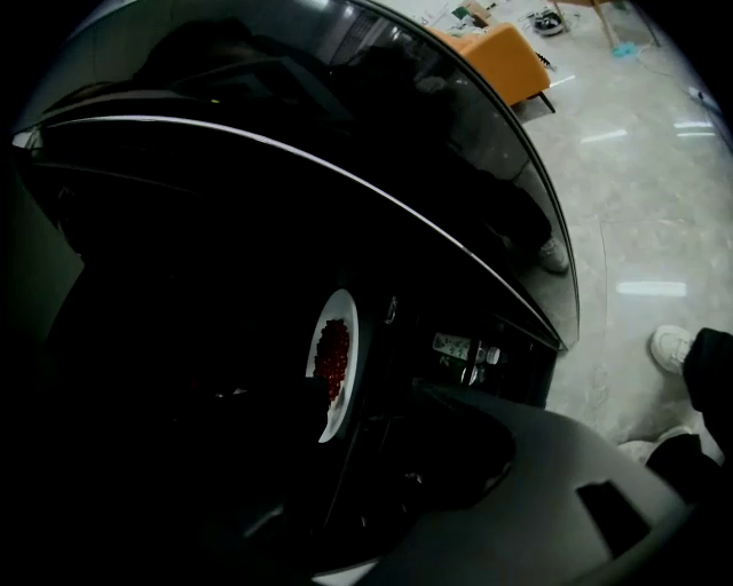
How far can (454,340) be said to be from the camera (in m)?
0.401
